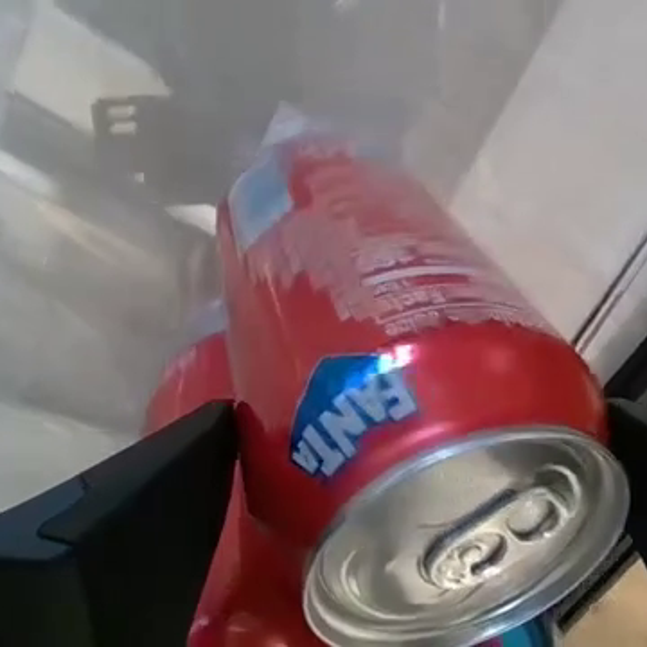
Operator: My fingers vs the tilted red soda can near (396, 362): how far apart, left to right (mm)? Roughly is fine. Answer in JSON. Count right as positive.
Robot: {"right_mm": -7}
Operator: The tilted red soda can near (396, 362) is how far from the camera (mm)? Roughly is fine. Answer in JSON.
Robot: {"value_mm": 82}
